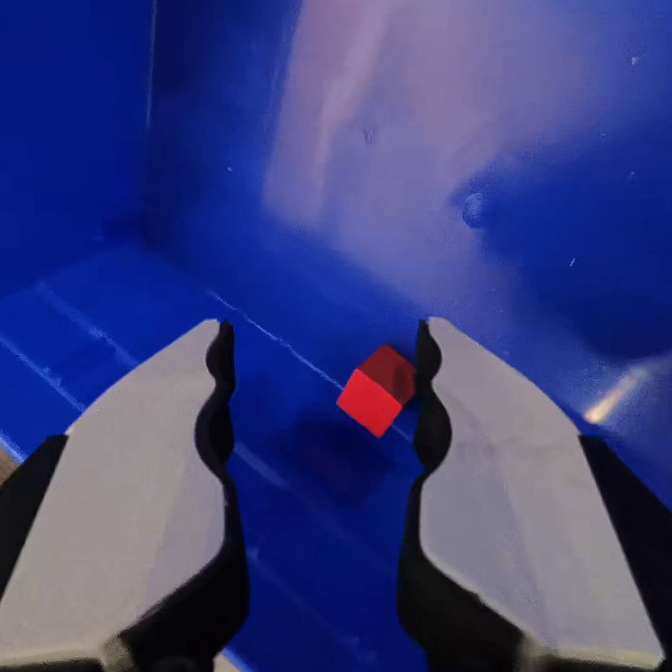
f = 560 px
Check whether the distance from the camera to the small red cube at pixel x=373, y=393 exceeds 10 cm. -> Yes.
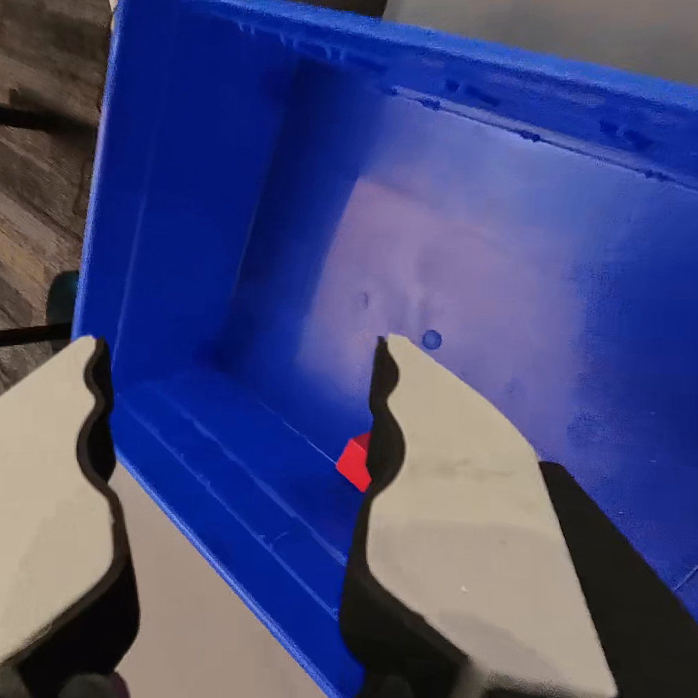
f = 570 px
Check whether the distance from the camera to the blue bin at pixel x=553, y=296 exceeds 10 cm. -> Yes.
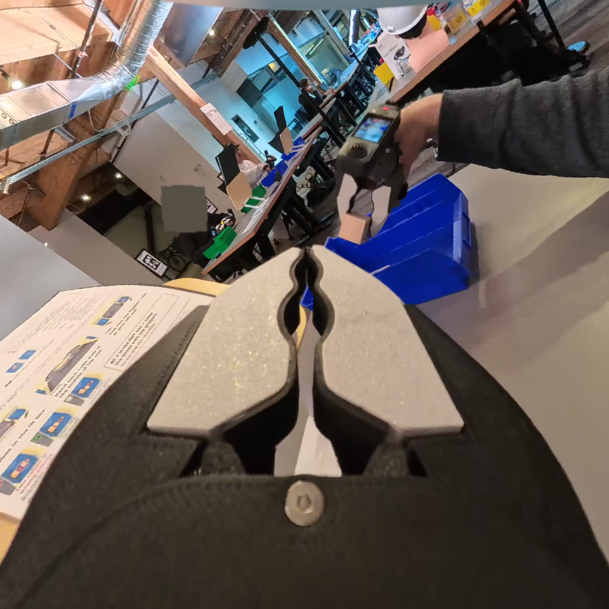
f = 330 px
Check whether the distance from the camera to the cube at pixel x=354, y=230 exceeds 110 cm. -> No.
